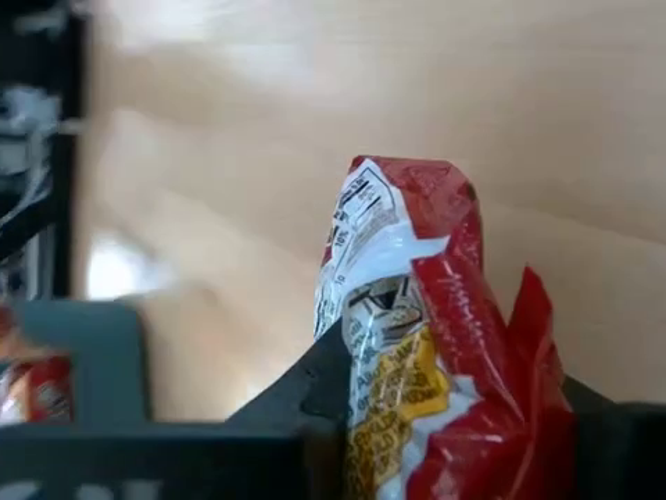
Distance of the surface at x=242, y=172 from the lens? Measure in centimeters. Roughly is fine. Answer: It's about 25 centimeters away.
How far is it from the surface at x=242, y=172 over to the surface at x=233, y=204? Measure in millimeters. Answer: My estimate is 19 millimeters.
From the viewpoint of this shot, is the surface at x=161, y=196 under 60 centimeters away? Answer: yes
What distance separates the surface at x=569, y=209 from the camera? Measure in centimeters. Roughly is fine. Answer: The depth is 12 centimeters.
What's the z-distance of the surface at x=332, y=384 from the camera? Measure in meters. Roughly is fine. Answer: The depth is 0.07 meters.
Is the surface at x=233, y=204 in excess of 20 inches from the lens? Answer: no
